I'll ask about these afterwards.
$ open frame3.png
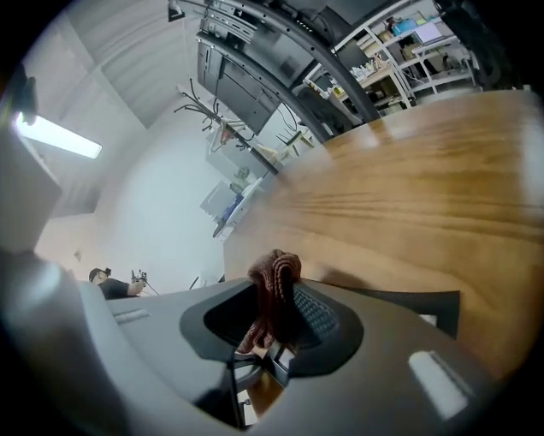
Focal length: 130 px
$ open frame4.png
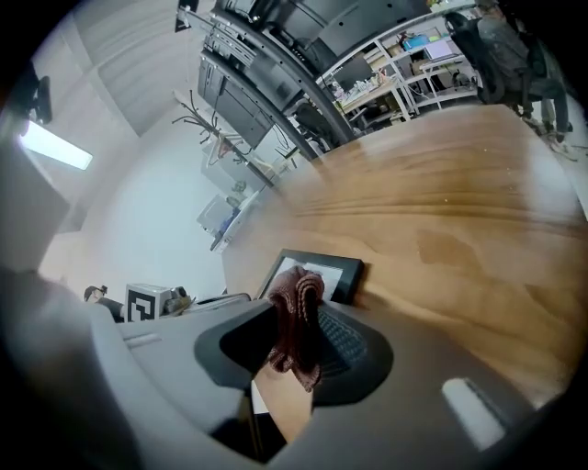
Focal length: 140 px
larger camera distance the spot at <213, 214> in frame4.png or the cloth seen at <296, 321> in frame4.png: The spot at <213, 214> in frame4.png
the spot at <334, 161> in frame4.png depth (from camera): 389 millimetres
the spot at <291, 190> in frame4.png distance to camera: 495 millimetres
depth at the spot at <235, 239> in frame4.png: 679 millimetres
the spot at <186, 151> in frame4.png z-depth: 1580 millimetres
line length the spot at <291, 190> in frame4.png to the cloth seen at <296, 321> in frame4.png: 464 millimetres
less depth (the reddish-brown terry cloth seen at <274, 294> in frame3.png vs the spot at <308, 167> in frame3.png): The reddish-brown terry cloth seen at <274, 294> in frame3.png
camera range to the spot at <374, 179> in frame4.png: 208 millimetres
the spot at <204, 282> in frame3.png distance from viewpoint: 1922 millimetres
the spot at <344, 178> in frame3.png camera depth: 222 millimetres
